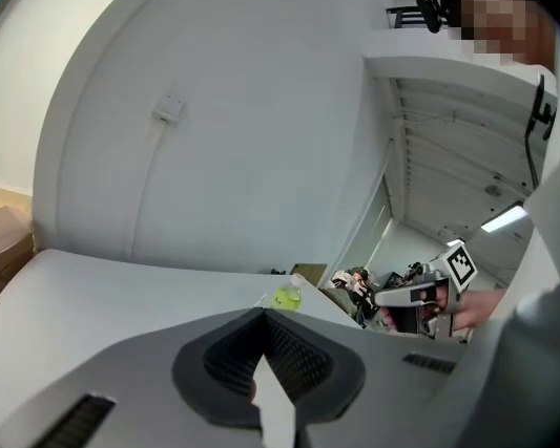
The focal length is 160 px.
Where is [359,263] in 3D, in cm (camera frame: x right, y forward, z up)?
(202.6, 375.5, -97.7)

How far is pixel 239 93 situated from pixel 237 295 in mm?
720

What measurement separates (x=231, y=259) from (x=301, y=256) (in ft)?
1.994

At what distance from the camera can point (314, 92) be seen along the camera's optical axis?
68.1 centimetres

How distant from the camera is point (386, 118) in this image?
1.361 m

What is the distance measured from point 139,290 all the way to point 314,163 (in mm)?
967

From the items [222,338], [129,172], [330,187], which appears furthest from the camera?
[330,187]

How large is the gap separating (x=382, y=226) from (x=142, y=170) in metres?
4.678

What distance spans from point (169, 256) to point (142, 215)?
0.196 m

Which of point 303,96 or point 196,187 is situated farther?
point 303,96

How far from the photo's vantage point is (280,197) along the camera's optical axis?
2.655 feet

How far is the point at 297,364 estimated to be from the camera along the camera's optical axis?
61 millimetres

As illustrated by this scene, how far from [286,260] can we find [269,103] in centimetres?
91.1

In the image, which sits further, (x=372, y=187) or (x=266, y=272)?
(x=372, y=187)

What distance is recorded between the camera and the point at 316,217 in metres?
1.122

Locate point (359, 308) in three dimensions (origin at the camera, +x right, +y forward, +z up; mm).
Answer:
(793, 1353, -810)

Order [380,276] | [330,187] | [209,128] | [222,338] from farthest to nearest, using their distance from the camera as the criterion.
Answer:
[380,276] → [330,187] → [209,128] → [222,338]

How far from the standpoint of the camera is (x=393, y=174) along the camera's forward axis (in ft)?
7.829

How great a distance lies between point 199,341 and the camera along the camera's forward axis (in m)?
0.052

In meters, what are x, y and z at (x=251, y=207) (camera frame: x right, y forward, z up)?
(-0.128, 0.712, 0.078)

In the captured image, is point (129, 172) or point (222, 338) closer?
point (222, 338)

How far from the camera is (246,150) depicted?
1.930 ft

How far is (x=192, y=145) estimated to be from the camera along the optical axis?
45.0cm
